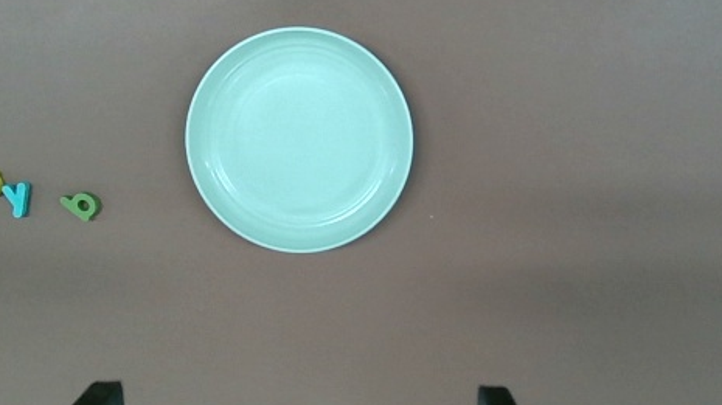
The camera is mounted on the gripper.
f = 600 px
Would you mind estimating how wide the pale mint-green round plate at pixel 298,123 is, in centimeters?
Looks like 19.6 centimeters.

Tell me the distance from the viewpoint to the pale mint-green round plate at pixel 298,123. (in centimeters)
Somewhere near 53.9 centimeters.

